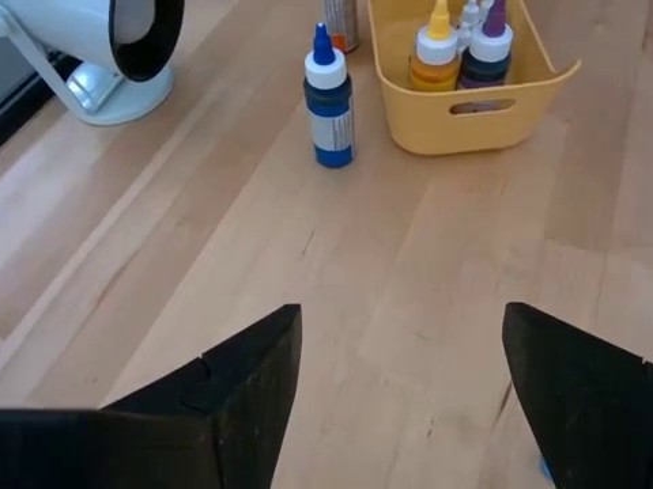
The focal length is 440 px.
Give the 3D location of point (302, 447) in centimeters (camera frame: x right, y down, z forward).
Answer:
(-1.4, 12.3, 26.5)

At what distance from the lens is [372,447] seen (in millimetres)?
261

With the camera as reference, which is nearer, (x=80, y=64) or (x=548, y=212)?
(x=548, y=212)

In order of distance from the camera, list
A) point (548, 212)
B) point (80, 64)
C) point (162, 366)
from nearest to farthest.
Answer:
point (162, 366)
point (548, 212)
point (80, 64)

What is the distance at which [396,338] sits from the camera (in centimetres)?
29.3

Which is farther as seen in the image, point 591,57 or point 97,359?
point 591,57

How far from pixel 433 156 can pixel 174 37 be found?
254mm

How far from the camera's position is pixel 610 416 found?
6.6 centimetres

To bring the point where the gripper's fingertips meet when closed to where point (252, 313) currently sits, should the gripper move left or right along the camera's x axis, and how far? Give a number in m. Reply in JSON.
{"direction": "left", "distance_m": 0.068}

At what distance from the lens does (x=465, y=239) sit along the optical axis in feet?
1.06

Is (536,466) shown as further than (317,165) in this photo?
No

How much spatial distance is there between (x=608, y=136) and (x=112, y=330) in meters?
0.42

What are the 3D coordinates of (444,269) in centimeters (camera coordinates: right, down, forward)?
(8.5, 1.8, 31.4)

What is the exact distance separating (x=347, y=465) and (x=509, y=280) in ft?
0.54

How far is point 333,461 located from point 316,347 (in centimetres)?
7.1

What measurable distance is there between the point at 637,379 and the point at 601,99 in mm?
402

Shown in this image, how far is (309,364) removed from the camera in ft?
0.95

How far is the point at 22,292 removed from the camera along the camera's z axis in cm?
34.1

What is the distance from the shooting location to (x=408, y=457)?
25.6cm

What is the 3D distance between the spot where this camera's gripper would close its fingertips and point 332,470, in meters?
0.19

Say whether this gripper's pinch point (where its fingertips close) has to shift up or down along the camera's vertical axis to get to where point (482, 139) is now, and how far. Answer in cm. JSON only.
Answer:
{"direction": "up", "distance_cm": 10.4}

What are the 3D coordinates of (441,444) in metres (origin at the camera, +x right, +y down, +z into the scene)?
(0.069, 0.120, 0.257)

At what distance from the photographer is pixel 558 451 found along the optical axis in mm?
80

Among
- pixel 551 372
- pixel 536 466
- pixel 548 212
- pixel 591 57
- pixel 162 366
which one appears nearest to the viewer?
pixel 551 372

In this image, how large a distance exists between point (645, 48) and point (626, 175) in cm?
16.7

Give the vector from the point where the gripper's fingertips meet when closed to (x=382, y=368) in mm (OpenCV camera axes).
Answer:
(20, 61, 175)

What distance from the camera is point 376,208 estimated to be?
34.6 cm
